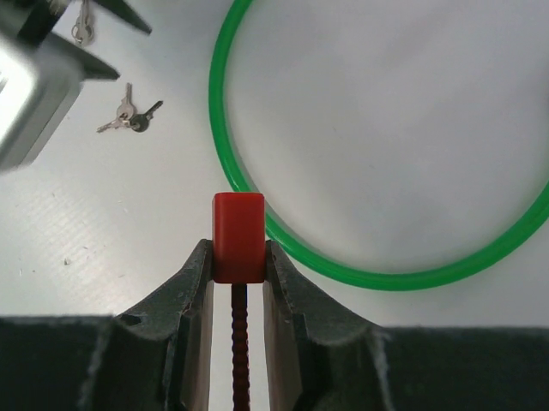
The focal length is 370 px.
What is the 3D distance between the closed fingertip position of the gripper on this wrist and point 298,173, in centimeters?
14.9

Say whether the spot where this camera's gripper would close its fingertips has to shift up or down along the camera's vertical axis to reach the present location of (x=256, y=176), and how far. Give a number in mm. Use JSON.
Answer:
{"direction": "up", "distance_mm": 39}

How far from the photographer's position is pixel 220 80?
288mm

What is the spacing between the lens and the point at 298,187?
288 millimetres

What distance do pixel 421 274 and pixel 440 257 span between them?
21 mm

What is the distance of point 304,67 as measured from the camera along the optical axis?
298 millimetres

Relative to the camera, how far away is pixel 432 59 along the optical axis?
11.79 inches

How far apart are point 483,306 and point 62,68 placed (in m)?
0.30

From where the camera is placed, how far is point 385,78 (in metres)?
0.30

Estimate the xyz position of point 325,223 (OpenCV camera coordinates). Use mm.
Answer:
(38, 14, 285)

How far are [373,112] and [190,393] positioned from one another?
0.26 metres

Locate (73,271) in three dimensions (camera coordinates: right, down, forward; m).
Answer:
(-0.159, 0.052, 0.279)

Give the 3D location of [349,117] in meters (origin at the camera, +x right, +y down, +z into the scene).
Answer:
(0.058, -0.069, 0.294)

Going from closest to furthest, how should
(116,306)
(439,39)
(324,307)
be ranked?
(324,307) → (116,306) → (439,39)

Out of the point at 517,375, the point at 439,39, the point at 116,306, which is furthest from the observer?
the point at 439,39

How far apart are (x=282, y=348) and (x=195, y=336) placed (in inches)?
0.90

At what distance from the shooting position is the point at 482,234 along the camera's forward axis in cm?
28.6

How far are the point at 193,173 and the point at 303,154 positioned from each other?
87mm

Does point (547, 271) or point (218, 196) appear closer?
point (218, 196)

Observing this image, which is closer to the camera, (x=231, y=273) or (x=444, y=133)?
(x=231, y=273)

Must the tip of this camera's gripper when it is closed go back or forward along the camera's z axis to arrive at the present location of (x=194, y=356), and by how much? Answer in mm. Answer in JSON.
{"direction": "back", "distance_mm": 69}

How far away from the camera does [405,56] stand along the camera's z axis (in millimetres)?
300

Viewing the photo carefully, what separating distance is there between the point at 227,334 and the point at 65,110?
0.686ft

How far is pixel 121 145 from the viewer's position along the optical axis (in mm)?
289

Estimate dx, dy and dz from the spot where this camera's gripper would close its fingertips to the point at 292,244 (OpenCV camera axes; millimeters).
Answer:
(26, 12, 126)

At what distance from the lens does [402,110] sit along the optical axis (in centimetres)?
29.5

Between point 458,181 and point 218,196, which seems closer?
point 218,196
